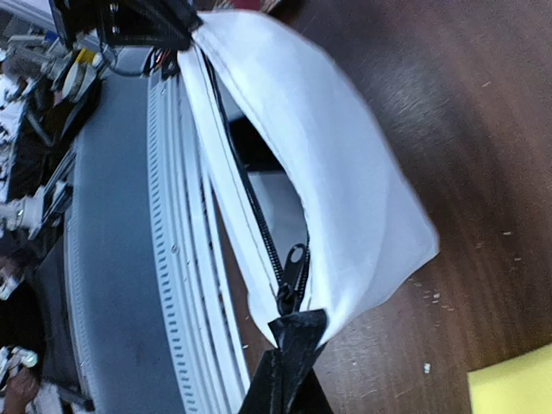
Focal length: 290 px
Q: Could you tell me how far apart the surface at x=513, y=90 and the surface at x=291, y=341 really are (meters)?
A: About 0.264 metres
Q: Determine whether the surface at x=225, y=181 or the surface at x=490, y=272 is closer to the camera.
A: The surface at x=225, y=181
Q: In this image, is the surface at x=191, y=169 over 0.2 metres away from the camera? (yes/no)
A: Yes
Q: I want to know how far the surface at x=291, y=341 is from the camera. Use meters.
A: About 0.073 metres
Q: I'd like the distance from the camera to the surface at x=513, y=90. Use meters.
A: About 0.183 metres
